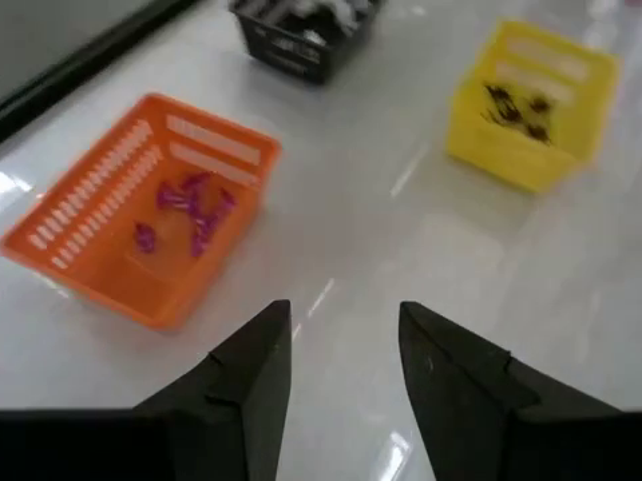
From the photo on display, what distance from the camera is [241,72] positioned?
1.383ft

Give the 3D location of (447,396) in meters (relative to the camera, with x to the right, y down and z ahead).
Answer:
(0.023, 0.028, 0.078)

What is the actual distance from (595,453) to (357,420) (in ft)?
0.79

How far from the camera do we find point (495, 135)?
339 millimetres

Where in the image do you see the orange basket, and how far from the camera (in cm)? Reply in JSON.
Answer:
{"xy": [143, 207], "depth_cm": 32.5}

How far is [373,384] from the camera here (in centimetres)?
27.9

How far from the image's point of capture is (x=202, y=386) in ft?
0.21

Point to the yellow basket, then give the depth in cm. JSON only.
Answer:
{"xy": [532, 103], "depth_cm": 42.9}

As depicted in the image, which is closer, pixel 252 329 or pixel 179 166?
pixel 252 329

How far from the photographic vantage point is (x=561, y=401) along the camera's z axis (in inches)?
2.41

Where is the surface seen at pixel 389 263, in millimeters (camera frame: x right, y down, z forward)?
(51, 18, 326)

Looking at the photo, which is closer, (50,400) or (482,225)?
(50,400)

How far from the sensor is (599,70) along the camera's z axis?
398mm

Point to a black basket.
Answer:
(306, 38)

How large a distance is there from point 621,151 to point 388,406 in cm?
33.5

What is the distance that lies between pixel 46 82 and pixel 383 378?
1.228 ft

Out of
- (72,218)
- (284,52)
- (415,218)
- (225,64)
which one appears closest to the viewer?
(72,218)

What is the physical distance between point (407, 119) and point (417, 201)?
9.5 centimetres

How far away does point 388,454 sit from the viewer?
0.26 m

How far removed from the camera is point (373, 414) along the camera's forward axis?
26.9cm
